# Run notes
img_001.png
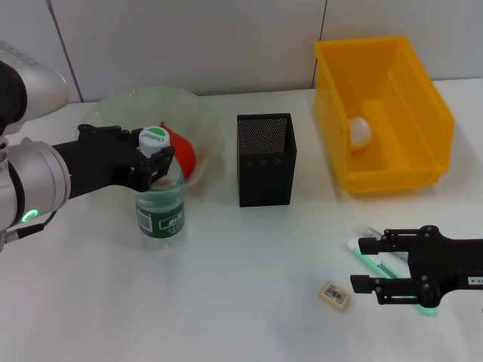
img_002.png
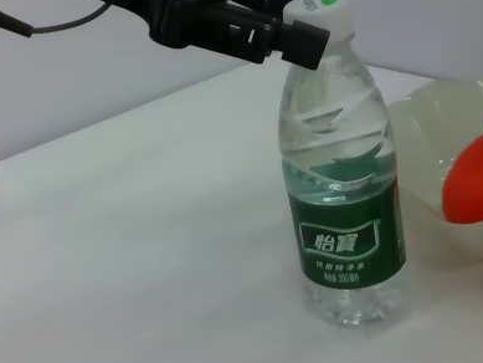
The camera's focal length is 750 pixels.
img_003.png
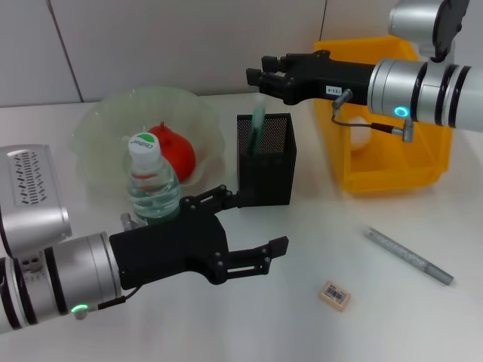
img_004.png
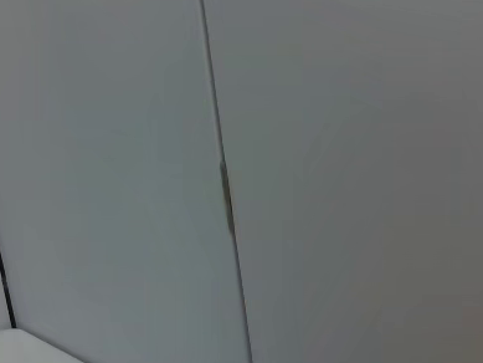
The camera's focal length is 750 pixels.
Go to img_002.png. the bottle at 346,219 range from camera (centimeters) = 39.5
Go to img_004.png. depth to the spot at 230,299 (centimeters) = 52.0
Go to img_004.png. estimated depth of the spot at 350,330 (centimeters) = 43.9
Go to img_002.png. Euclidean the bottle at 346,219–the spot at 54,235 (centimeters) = 33.7
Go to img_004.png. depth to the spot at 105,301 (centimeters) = 66.1
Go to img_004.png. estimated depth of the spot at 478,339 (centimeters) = 37.4
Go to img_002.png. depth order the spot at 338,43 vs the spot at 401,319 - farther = spot at 401,319
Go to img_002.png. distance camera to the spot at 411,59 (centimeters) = 78.6
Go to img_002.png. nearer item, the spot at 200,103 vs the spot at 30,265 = spot at 30,265
